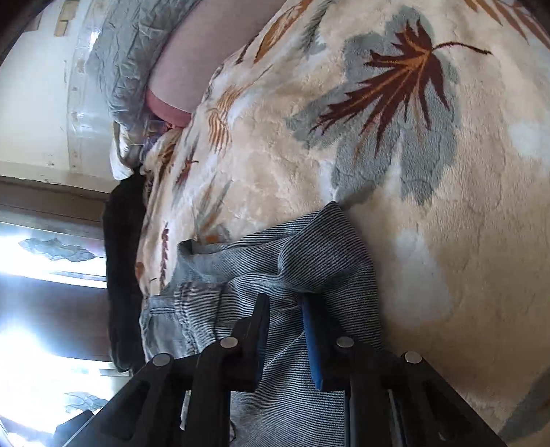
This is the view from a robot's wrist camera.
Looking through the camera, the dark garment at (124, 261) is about 23 in away.
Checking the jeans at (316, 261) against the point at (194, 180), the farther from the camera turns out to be the point at (194, 180).
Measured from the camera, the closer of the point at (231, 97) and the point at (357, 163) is the point at (357, 163).
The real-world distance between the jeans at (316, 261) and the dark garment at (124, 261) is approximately 28 in.
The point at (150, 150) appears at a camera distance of 25 in.
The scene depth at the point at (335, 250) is 4 in.
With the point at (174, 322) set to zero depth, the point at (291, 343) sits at -5 in.
